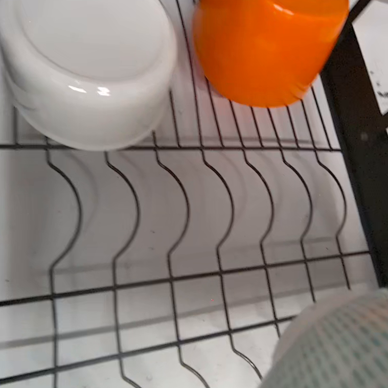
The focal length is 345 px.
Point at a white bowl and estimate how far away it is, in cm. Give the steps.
Location: (89, 46)
Edges: (5, 68), (174, 29)
Apparent size = √((174 - 5)² + (68 - 29)²) = 173 px
Physical size ≈ 9.9 cm
Depth = focal length · physical size / apparent size = 345 · 9.9 / 173 = 19.7 cm
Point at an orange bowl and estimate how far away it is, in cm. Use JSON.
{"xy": [270, 15], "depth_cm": 22.8}
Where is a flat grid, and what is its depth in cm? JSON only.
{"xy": [258, 127], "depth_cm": 29.5}
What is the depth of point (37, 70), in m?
0.180
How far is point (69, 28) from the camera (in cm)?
19.3
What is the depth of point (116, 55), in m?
0.200
